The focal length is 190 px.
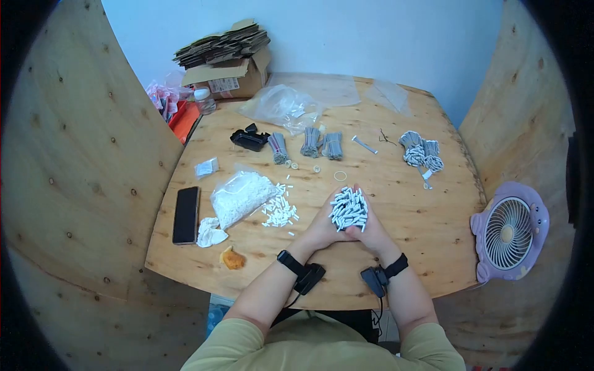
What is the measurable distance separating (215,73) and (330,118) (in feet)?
1.442

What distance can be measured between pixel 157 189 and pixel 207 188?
170 millimetres

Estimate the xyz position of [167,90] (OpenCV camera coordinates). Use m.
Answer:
(-0.520, -0.382, 0.614)

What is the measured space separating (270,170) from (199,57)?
506 mm

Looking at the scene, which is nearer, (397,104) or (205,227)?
(205,227)

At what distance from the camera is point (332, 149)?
19.80 inches

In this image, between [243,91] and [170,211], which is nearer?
[170,211]

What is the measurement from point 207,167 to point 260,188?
196mm

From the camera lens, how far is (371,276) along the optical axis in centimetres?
31.4

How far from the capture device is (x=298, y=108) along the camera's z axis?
596mm

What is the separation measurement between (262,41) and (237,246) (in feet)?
2.310

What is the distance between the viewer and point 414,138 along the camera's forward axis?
0.493 meters

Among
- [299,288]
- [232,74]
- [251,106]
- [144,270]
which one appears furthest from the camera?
[251,106]

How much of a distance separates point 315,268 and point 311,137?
35.0cm

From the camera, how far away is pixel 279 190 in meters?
0.477

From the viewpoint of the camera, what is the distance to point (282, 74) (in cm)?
79.3

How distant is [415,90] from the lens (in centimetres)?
75.1

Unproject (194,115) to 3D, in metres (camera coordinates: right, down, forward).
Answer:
(-0.394, -0.266, 0.679)

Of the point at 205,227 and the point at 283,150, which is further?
the point at 283,150

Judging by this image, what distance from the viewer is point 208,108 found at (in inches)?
27.27

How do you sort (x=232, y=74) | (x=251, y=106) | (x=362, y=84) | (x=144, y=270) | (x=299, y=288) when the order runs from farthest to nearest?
(x=362, y=84)
(x=251, y=106)
(x=232, y=74)
(x=144, y=270)
(x=299, y=288)

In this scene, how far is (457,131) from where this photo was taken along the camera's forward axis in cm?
59.0

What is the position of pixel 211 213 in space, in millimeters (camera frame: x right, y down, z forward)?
(-211, 88, 473)
